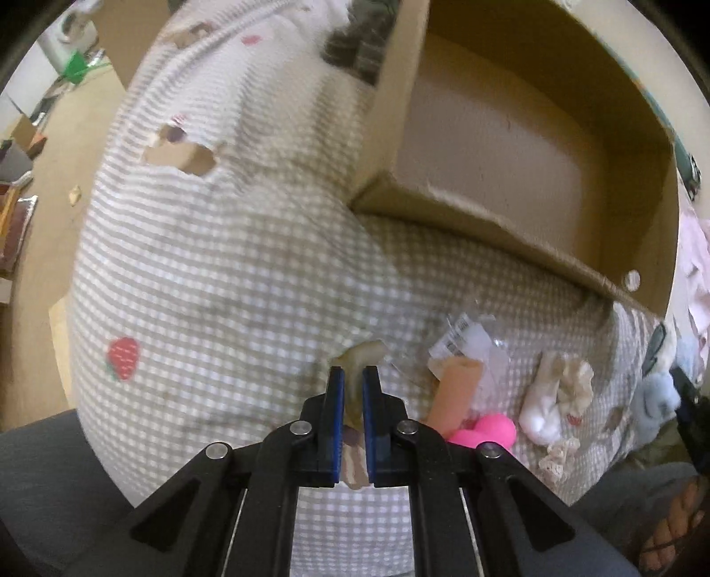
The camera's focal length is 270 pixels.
Find the distance between pixel x=535, y=215 and the camera.
Answer: 17.5 centimetres
the depth at pixel x=435, y=409?
Answer: 14.0 centimetres
Please estimate how far pixel x=159, y=476 lies from pixel x=535, y=215.
Answer: 31.6 centimetres
